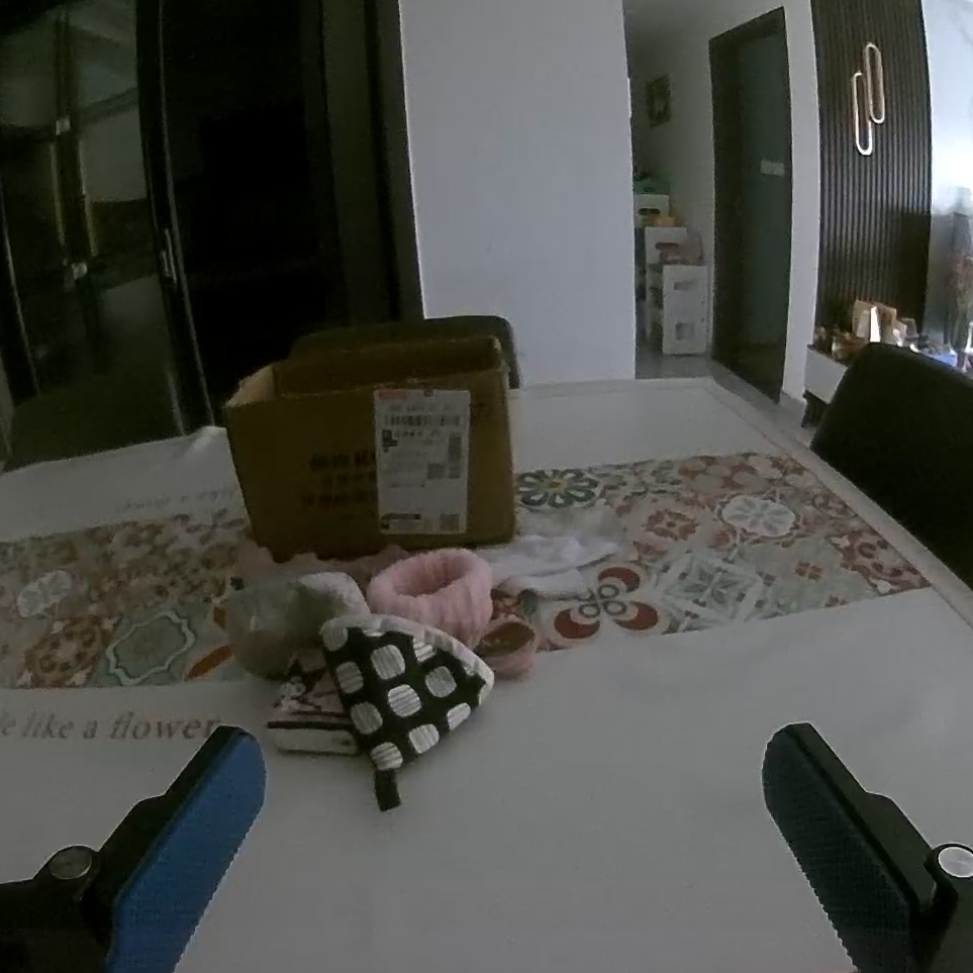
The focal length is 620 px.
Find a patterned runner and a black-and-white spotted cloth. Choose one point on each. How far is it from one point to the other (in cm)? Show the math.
Patterned runner: pixel (731, 540), depth: about 52.8 cm
Black-and-white spotted cloth: pixel (410, 681), depth: about 34.3 cm
Difference across the image: about 26.4 cm
Depth difference = 52.8 - 34.3 = 18.5 cm
Distance = sqrt(difference across the image^2 + depth difference^2) = sqrt(26.4^2 + 18.5^2) = 32.2 cm
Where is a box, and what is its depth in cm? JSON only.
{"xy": [360, 449], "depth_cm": 48.5}
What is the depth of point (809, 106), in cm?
200.6
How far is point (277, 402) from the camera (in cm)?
45.8
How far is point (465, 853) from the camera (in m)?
0.291
